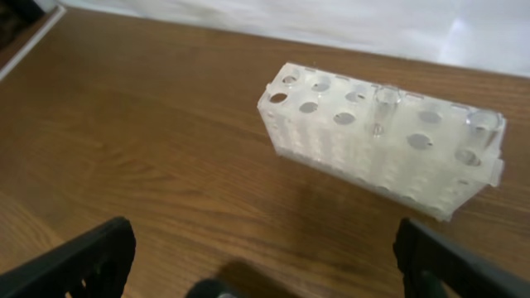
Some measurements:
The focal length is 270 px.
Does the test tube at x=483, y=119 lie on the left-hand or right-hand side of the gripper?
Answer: Right.
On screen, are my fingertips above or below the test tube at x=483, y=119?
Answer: Below.
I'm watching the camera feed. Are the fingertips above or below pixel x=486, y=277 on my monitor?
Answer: Above.
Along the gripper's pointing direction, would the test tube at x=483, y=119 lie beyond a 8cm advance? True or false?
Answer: True.
